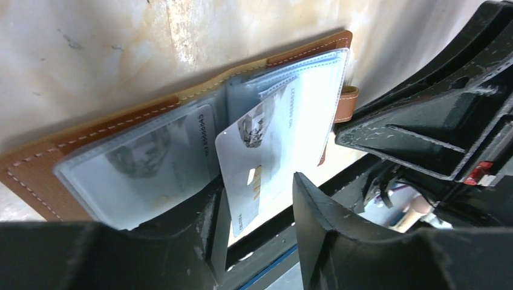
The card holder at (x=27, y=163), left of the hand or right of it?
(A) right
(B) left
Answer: B
